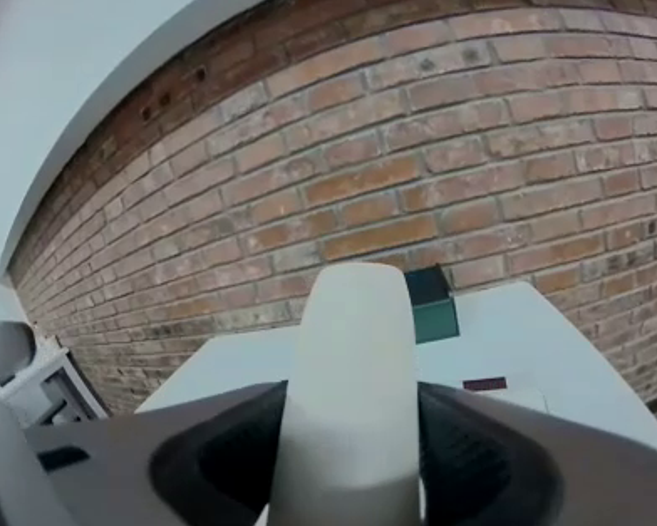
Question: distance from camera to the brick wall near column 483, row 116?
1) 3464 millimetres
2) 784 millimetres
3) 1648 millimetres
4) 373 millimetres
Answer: 4) 373 millimetres

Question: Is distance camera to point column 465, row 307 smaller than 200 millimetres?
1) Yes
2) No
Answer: 2) No

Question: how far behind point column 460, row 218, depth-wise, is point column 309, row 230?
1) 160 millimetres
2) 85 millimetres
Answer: 2) 85 millimetres

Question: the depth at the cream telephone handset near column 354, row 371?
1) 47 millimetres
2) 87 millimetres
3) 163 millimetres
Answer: 2) 87 millimetres

